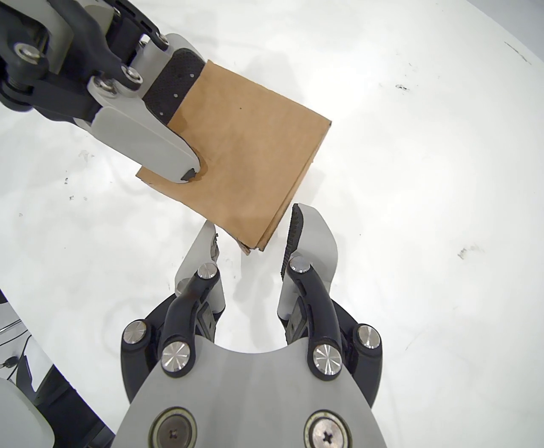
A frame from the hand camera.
the surface at column 412, row 175 distance from lens: 6.8 inches
the surface at column 243, row 104 camera range: 4.4 inches
farther item, the surface at column 62, row 155 vs the surface at column 471, row 197: the surface at column 62, row 155
